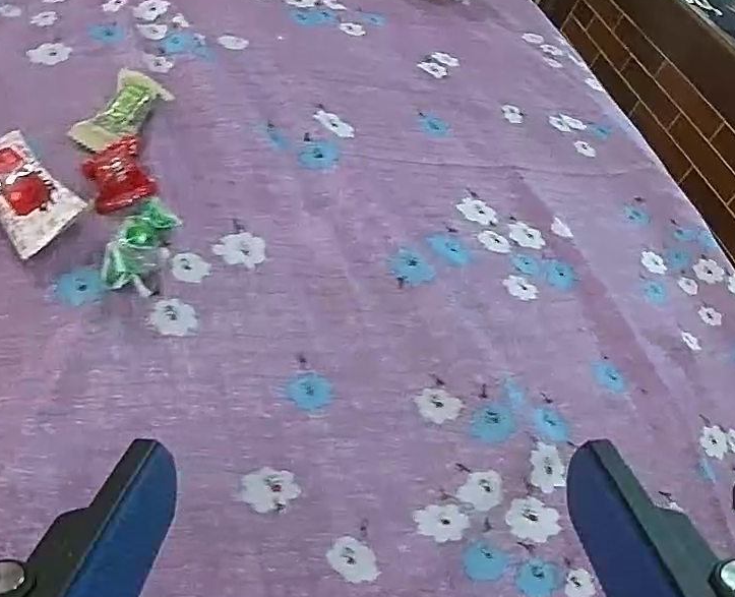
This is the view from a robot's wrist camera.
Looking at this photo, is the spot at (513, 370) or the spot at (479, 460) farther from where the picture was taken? spot at (513, 370)
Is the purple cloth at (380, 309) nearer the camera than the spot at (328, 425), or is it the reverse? spot at (328, 425)
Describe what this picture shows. Several wrapped sweets lie at the left on a purple cloth printed with white and blue flowers, with the two blue-and-black fingers of a gripper in the foreground.
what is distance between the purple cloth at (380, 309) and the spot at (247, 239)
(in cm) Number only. 7.1
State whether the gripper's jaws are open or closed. Open
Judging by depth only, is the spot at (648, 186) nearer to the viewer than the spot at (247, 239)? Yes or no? no
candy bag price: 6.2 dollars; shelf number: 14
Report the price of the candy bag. 6.2 dollars
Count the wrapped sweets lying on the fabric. Four
